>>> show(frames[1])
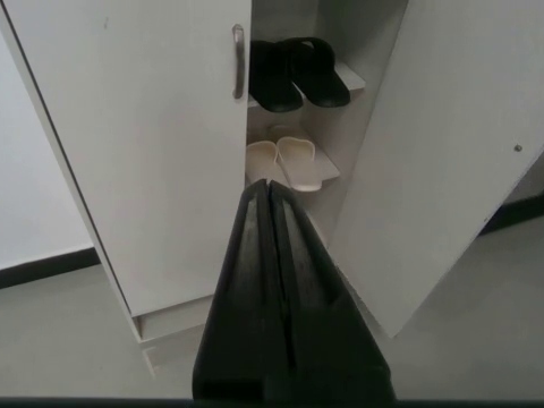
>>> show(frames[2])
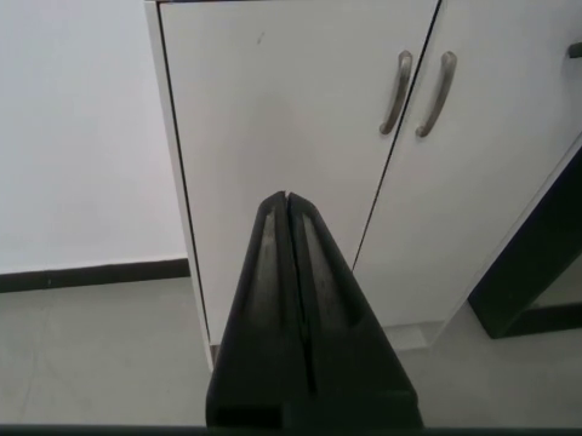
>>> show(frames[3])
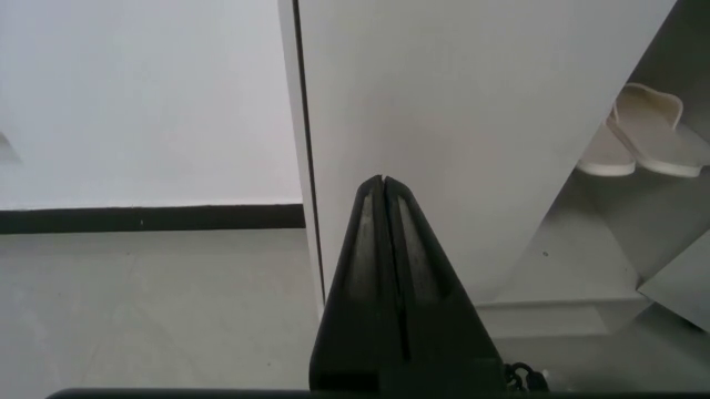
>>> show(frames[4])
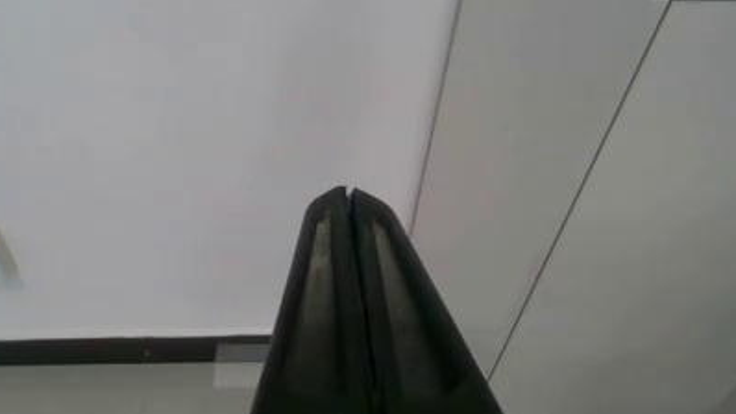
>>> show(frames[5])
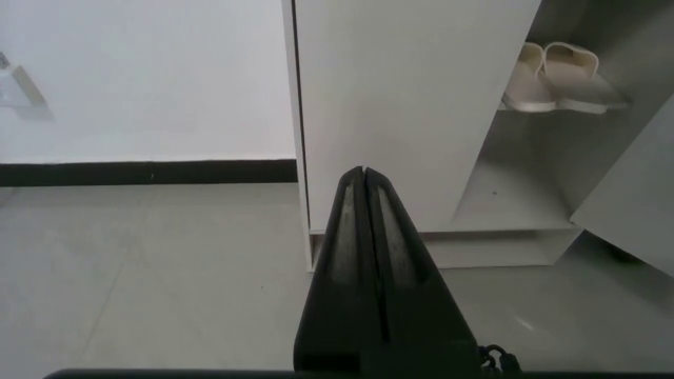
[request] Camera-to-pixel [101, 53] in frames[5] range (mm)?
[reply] 602
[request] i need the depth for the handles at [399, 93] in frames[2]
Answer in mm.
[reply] 391
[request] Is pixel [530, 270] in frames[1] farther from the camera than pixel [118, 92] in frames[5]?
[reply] Yep.
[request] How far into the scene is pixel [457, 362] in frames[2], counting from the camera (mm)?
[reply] 903
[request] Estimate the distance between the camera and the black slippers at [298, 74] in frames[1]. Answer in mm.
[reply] 602
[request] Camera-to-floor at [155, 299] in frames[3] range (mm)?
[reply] 637
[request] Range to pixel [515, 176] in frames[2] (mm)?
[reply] 534
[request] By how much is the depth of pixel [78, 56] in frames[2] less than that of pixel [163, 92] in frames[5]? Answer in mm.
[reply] 96
